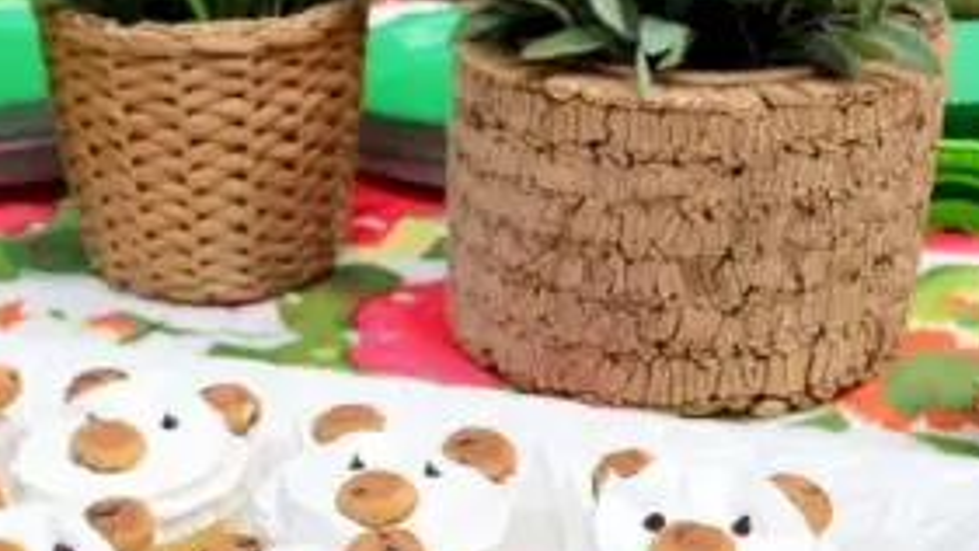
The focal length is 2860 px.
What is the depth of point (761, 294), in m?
0.87
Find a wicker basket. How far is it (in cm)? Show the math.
Location: (684, 231)
Edge pixels: (451, 231), (918, 228)
Size in the image = √((918 - 451)² + (231 - 228)²) = 467 px
Actual size ≈ 14.1 cm
Distance from the camera = focal length · actual size / size in the image = 2860 · 14.1 / 467 = 86.4 cm
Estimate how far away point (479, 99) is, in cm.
87.5
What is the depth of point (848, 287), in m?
0.88
